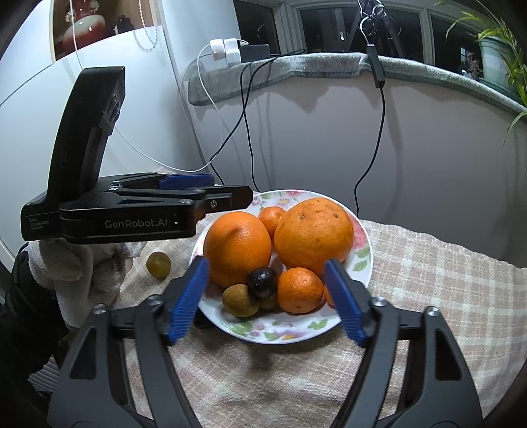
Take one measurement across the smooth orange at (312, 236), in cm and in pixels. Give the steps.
Real size: about 7.0 cm
Opposite edges: (279, 257), (348, 215)
Apparent size = sqrt((348 - 279)^2 + (257 - 215)^2) = 81 px
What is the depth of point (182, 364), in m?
0.135
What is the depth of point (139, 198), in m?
0.095
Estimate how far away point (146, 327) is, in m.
0.055
